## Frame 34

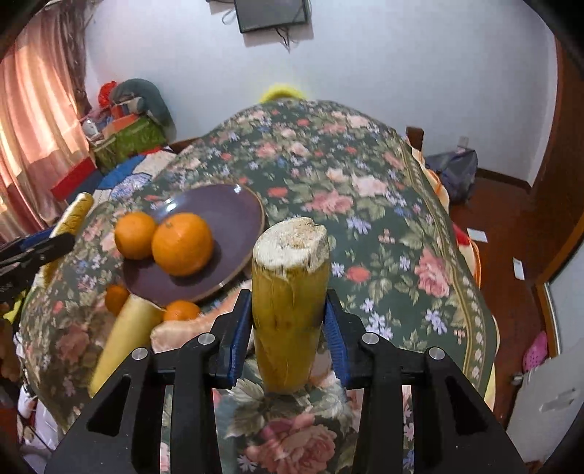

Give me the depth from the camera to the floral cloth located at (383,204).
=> 0.281 metres or so.
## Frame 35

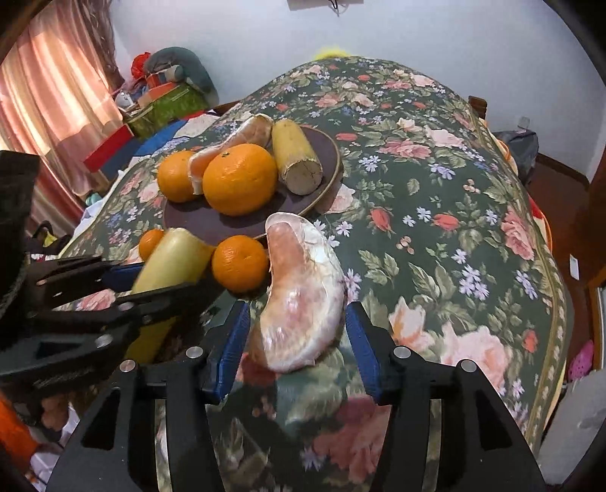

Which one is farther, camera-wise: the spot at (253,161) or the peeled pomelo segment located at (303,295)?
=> The more distant is the spot at (253,161).
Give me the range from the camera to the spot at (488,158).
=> Depth: 0.214 metres.
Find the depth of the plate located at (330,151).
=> The depth is 0.211 metres.
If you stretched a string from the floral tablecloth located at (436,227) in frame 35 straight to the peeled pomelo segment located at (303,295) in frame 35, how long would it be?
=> I'd say 0.133 metres.
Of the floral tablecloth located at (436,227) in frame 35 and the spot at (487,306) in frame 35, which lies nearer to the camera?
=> Should be the spot at (487,306) in frame 35.
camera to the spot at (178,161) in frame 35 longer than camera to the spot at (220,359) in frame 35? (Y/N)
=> Y
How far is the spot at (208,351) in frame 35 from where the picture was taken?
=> 0.076 metres.
